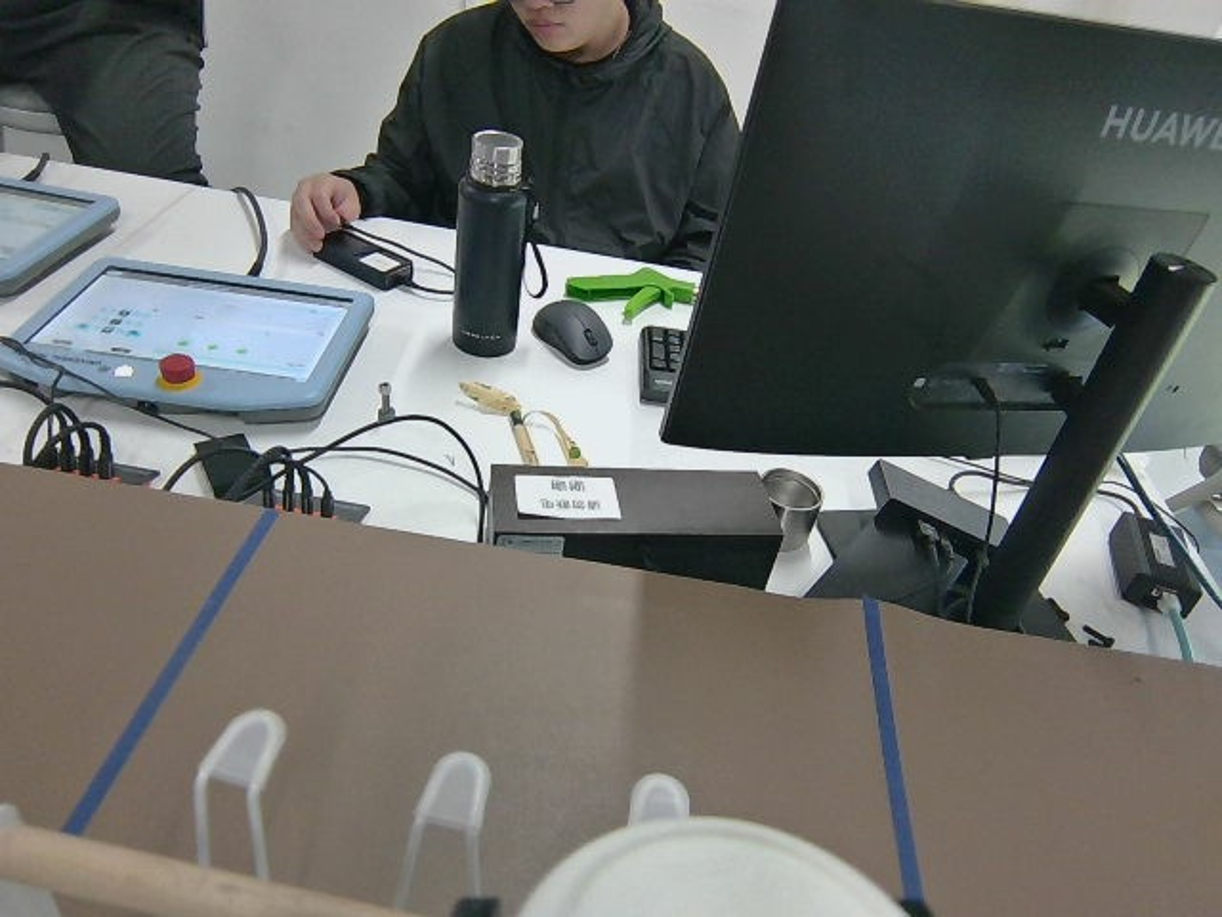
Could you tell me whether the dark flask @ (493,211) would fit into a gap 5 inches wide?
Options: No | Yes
Yes
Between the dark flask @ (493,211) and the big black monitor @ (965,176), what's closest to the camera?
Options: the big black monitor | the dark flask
the big black monitor
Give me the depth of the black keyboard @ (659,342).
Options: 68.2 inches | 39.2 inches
39.2 inches
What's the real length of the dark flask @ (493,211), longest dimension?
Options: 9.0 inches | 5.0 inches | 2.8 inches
9.0 inches
